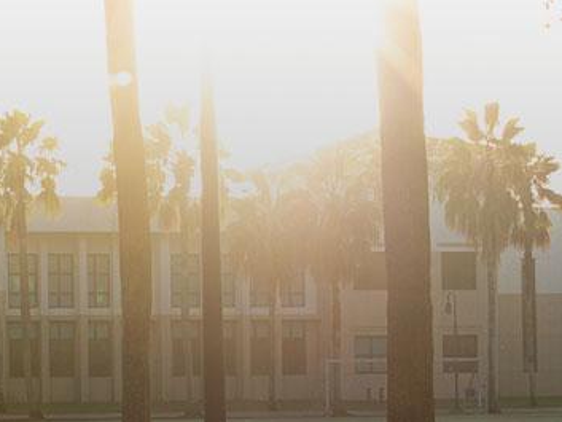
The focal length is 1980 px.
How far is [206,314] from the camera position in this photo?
24716 mm

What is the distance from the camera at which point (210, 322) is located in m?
24.8

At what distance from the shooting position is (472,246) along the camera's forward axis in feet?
269

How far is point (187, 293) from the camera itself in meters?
58.3

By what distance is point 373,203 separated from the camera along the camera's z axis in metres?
73.8

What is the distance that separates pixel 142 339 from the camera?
60.9ft

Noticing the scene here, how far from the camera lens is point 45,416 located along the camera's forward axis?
70.6m
